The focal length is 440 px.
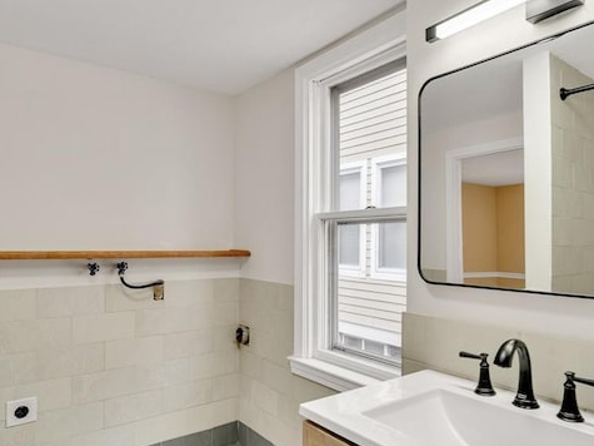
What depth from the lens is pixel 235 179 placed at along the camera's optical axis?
3.03 m

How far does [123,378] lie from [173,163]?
1.29 metres

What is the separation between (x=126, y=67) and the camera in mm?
2594

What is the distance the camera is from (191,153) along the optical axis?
288 cm

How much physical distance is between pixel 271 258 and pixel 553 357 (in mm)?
1734

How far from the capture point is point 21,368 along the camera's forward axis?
2.26 meters

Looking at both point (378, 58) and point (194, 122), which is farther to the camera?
point (194, 122)

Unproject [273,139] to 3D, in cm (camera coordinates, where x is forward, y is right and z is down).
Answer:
(268, -14, -50)

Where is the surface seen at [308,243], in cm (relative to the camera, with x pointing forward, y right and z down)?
(238, 6, 11)

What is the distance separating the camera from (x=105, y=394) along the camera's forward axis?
2.47 m

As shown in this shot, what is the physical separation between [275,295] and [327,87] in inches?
47.6

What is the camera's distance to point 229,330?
2895mm

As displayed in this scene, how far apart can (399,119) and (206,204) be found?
1.42m

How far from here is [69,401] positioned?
2.37 meters

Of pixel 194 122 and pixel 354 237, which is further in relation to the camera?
pixel 194 122

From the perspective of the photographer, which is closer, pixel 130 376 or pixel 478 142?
pixel 478 142

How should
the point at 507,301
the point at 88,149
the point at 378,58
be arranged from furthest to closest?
1. the point at 88,149
2. the point at 378,58
3. the point at 507,301

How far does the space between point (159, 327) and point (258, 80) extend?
5.26 feet

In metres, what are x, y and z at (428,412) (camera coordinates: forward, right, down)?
(1.25, 0.38, 0.55)

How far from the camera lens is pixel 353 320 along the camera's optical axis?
2.30 metres

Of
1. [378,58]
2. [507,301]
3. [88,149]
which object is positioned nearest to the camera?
[507,301]

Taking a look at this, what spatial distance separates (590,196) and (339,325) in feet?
4.94

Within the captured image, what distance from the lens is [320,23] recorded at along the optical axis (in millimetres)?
2057
